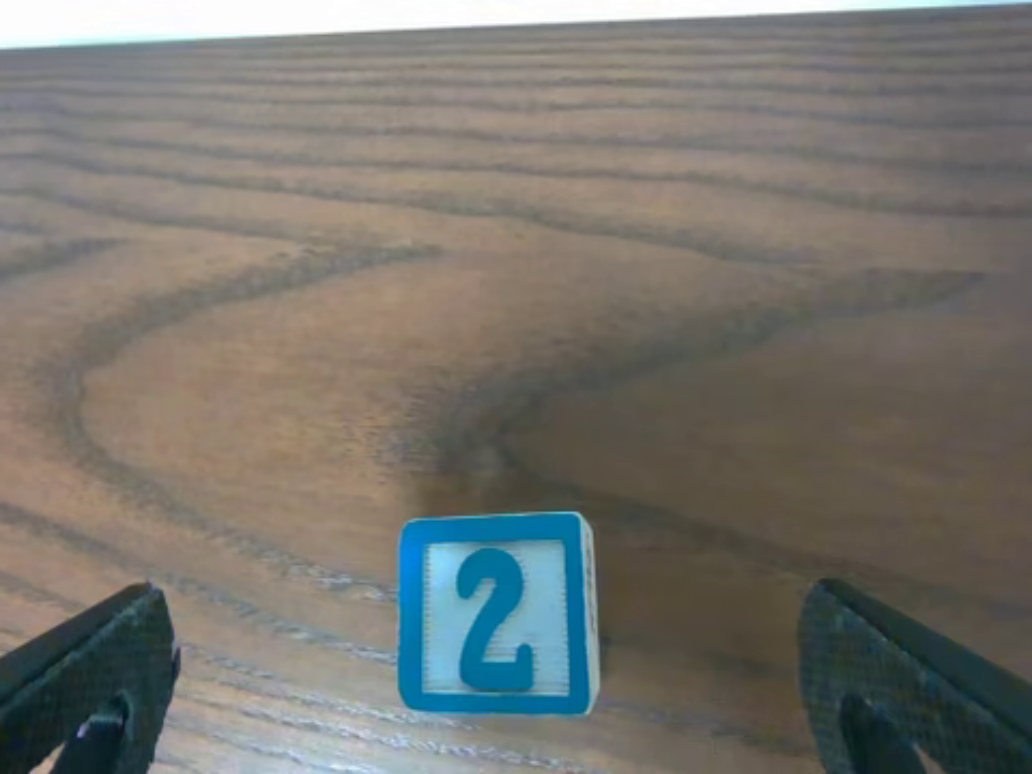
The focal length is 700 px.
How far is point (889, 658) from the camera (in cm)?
7.1
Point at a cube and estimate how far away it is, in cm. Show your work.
Position in the image: (497, 570)
Edge pixels: (498, 517), (498, 712)
Apparent span = 712 − 517 = 195 px
True span ≈ 2.9 cm
Depth = focal length × true span / apparent span = 700 × 2.9 / 195 = 10.4 cm
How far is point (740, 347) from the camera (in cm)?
14.1
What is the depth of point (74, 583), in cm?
16.0
